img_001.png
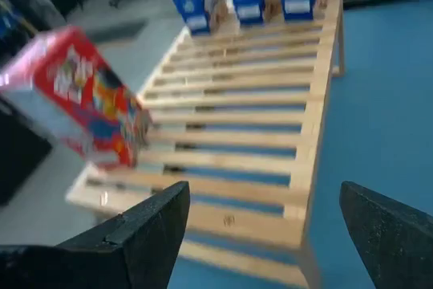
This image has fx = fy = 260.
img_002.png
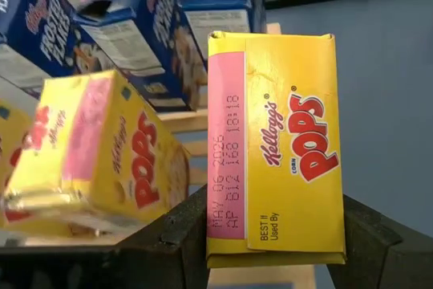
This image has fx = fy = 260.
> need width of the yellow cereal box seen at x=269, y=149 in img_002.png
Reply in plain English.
The width across the yellow cereal box seen at x=269, y=149 in img_002.png works out to 0.037 m.
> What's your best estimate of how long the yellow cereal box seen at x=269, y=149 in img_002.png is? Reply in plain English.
The true length of the yellow cereal box seen at x=269, y=149 in img_002.png, not its pixel size, is 0.065 m.
